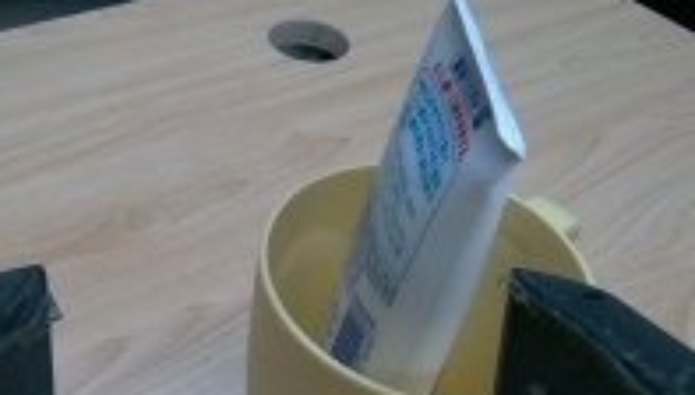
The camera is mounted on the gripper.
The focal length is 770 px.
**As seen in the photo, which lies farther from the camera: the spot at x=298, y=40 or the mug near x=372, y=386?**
spot at x=298, y=40

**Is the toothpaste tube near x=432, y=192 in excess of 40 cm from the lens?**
no

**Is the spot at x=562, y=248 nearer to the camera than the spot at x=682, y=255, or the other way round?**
spot at x=562, y=248

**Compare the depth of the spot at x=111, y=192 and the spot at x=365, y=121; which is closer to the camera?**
spot at x=111, y=192

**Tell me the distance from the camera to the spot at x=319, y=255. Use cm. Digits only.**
24

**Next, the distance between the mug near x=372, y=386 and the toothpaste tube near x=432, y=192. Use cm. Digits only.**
4

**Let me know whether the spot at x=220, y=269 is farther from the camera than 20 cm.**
yes

